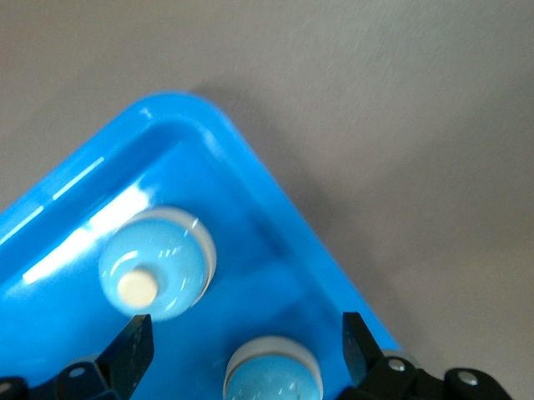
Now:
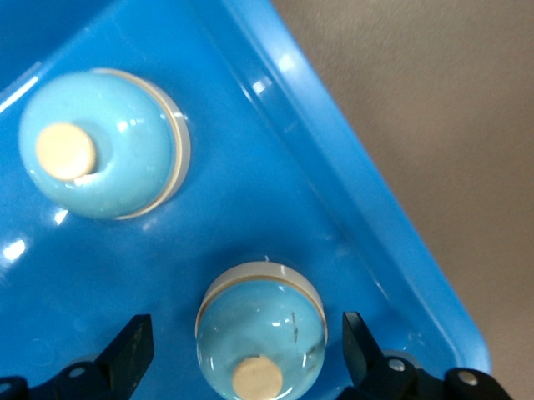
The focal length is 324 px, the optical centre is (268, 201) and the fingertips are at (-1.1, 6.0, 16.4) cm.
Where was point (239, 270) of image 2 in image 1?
[256, 345]
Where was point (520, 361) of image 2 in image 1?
out of view
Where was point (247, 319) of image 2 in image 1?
[263, 388]
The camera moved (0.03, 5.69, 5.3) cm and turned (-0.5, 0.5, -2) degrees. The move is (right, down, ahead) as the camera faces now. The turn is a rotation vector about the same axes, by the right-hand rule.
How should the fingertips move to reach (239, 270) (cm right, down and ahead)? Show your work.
Same point in image 1: (256, 345)
Lens distortion: small
With the camera's turn undone = (256, 345) rotated by (0.5, -0.5, 2) degrees = (248, 341)
Disparity in y = 341 - 270 = 71 px
Pixels from centre = 341 - 201 = 140 px
Depth = (focal length · move down - pixels from centre · move ahead) / disparity = (324 · 5.69 - 140 · 5.3) / 71 = (1843.56 - 742) / 71 = 1101.56 / 71 = 15.5 cm
Right of the camera = (x - centre x) · depth / focal length = (239 - 268) · 15.5 / 324 = -1.4 cm
Down from the camera = (y - centre y) · depth / focal length = (270 - 201) · 15.5 / 324 = 3.3 cm
Offset = (right, down, depth) - fingertips = (-1.4, 3.3, 15.5) - (-1.1, 6.0, 16.4) = (-0.3, -2.7, -0.9) cm
Between the fingers? no
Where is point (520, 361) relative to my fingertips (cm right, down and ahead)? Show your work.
Same point in image 1: out of view, so can't triangulate
Depth by eye ≈ 17.2 cm
Right of the camera ≈ 13.5 cm
Down from the camera ≈ 8.6 cm
Offset = (right, down, depth) - fingertips = (13.5, 8.6, 17.2) - (-1.1, 6.0, 16.4) = (14.6, 2.6, 0.8) cm
Between the fingers? no
